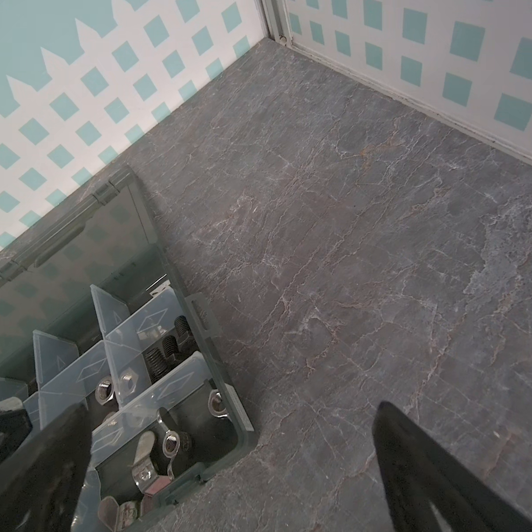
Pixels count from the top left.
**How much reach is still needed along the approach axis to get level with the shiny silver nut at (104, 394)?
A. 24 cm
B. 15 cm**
B

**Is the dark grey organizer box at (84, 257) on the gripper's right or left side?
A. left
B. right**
A

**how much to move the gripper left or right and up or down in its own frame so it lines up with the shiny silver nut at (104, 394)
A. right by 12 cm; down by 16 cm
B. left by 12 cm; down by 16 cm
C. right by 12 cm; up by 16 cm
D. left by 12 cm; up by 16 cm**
B

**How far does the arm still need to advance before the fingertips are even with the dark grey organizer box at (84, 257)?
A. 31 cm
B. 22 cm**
A

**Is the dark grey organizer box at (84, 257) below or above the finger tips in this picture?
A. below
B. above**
B

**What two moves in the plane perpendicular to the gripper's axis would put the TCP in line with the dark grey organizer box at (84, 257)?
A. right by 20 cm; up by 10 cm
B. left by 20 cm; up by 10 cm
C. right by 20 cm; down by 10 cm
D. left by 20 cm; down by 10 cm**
D

